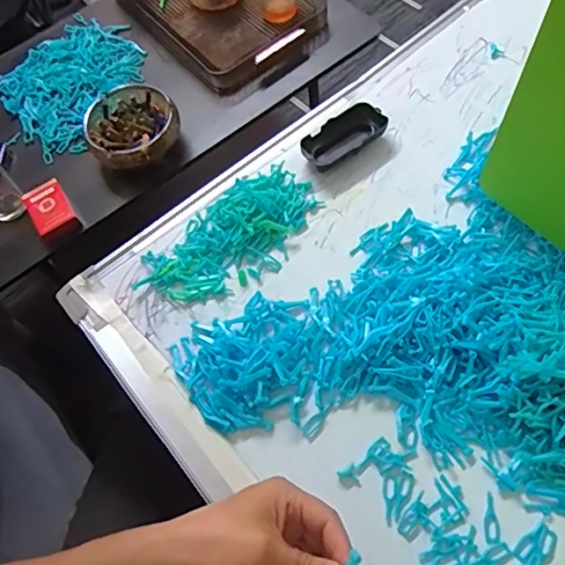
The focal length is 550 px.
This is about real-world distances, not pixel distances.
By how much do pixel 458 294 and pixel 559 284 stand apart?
0.100 m

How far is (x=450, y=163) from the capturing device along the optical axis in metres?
0.645

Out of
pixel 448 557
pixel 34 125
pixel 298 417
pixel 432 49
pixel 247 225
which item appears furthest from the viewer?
pixel 34 125

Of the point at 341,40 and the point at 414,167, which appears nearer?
the point at 414,167

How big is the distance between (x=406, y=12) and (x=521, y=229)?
3.801ft

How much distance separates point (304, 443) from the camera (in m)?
0.514

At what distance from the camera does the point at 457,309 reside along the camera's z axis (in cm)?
53.4

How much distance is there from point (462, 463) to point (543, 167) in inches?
12.00

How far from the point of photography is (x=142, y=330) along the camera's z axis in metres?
0.583

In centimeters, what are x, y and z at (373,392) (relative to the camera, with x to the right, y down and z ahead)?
(8.7, 10.4, 52.7)

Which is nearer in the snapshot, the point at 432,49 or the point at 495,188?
the point at 495,188

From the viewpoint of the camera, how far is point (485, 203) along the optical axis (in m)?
0.604

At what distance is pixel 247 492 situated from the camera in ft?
1.346

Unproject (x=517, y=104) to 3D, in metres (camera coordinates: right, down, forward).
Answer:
(0.215, -0.163, 0.490)

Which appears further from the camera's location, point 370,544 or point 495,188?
point 495,188

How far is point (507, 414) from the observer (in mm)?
495

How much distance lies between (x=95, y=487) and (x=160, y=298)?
24.8cm

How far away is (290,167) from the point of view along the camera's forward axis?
0.665 metres

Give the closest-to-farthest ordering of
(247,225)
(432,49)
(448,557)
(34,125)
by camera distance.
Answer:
(448,557), (247,225), (432,49), (34,125)

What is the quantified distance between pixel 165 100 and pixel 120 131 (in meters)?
0.084

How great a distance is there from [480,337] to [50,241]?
1.980ft

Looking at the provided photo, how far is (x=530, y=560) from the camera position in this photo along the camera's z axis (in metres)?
0.458

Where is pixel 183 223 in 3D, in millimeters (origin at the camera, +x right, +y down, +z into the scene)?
(-115, -70, 632)
